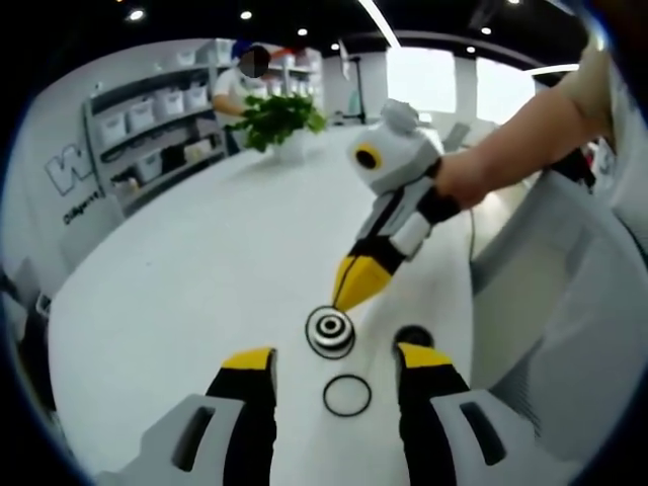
Please tell me the depth of the spot at pixel <307, 156> as seen from the camera. Tell me briefly.

Depth: 83.8 cm.

Say whether the spot at pixel <292, 309> is located less than 60 cm from the camera that shot this. Yes or no?

yes

Measure the straight-line distance from the spot at pixel <210, 228> to the spot at pixel <223, 372>. Tell me briefly.

Somewhere around 43.9 cm.

What's the depth of the spot at pixel <365, 334> in this frame? Tell me briefly.

Estimated at 21.6 cm.

Is the spot at pixel <223, 372> farther from the camera than the spot at pixel <195, 107>, or is it the other way around? Tell me briefly.

Farther: the spot at pixel <195, 107>

